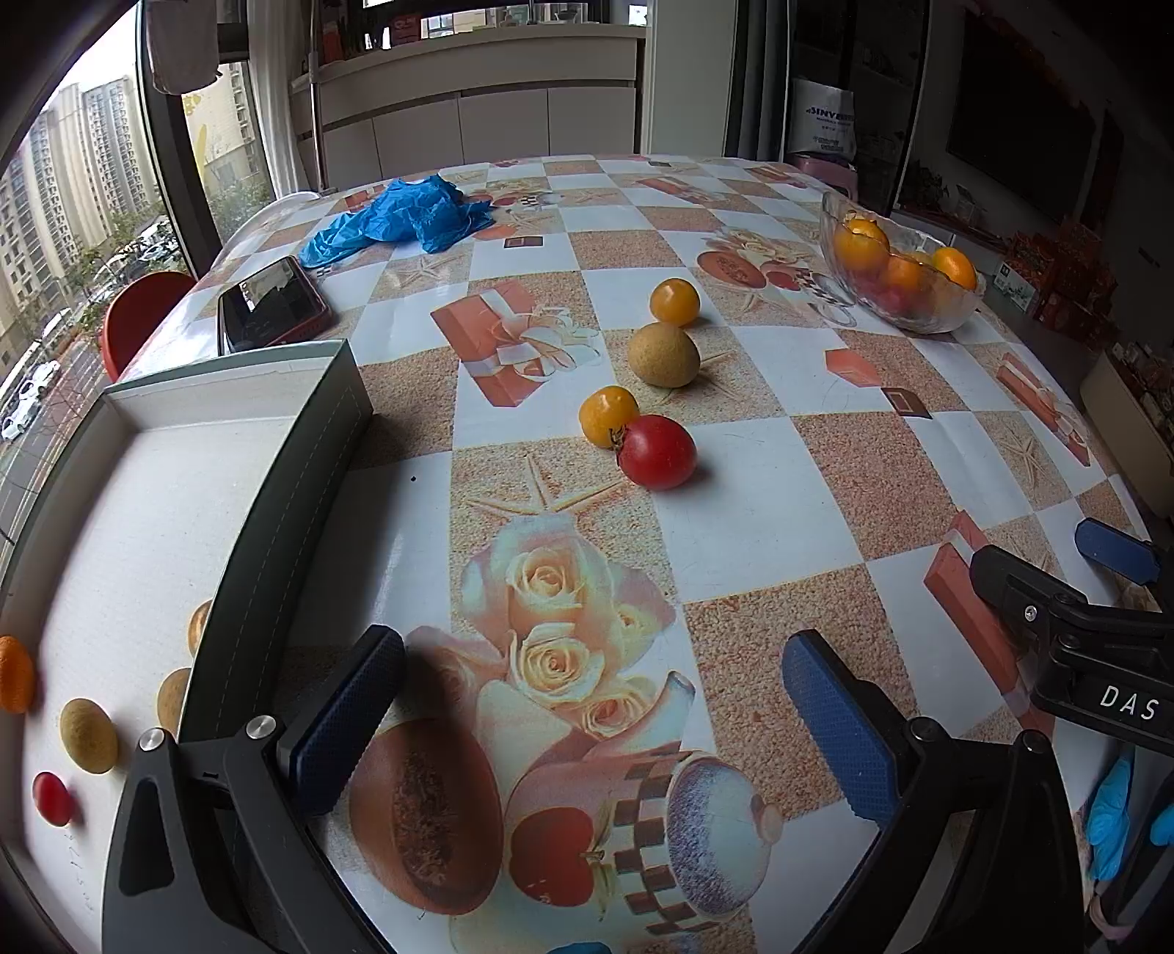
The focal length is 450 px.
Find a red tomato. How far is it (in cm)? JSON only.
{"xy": [658, 455], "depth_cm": 13.1}
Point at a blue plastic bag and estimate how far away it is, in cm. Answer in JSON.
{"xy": [430, 213], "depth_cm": 25.3}
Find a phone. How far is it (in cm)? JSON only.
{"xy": [275, 306], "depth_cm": 21.8}
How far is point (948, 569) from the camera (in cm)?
12.4
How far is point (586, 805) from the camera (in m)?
0.090
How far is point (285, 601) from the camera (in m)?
0.110
